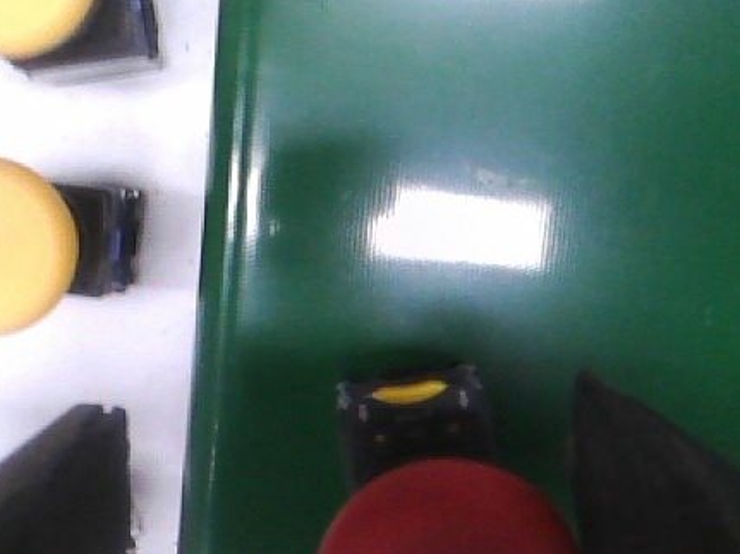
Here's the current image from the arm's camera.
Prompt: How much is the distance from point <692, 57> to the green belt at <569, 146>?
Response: Approximately 3.2 cm

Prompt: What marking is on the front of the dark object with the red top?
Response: A yellow elongated patch

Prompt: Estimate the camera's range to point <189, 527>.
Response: Approximately 19.6 cm

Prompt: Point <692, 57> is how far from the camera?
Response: Approximately 18.5 cm

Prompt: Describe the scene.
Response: A glossy green surface fills most of the view, with a pale surface along its left side. A dark object with a red rounded top sits on the green near the bottom, between two dark gripper fingers. Two more dark objects with yellow rounded tops are on the pale area at the left.

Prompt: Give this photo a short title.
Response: Toy-like objects around a green surface

